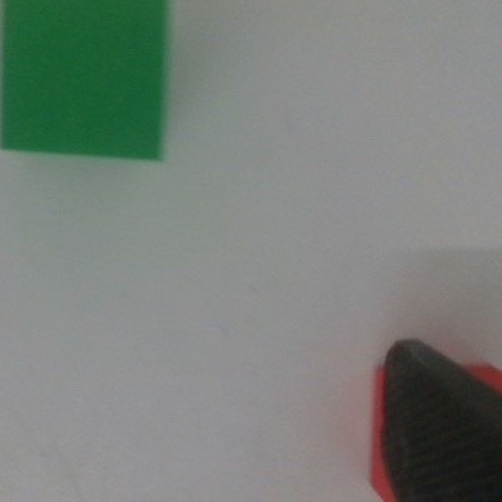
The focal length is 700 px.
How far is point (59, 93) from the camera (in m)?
0.21
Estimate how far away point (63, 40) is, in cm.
20.7
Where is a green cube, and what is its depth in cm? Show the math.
Location: (83, 34)
Opposite edges: (0, 63), (163, 72)
Apparent span = √((163 − 0)² + (72 − 63)²) = 163 px
Actual span ≈ 4.9 cm
Distance = focal length × actual span ÷ apparent span = 700 × 4.9 ÷ 163 = 21.0 cm
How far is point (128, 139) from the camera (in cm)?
21.5
